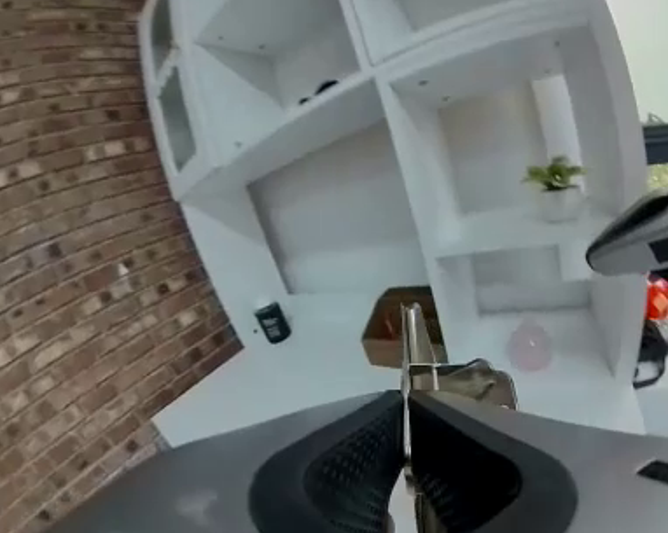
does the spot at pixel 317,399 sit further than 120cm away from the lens No
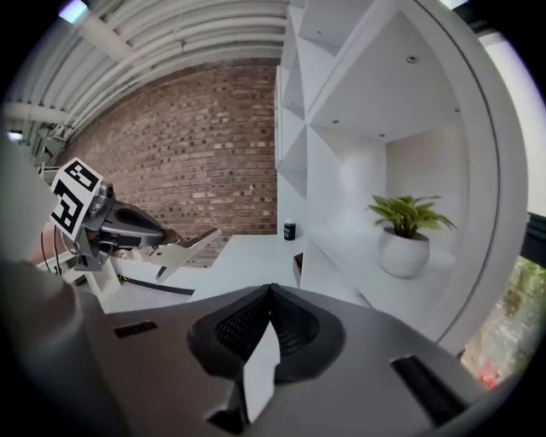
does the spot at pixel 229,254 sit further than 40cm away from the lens Yes
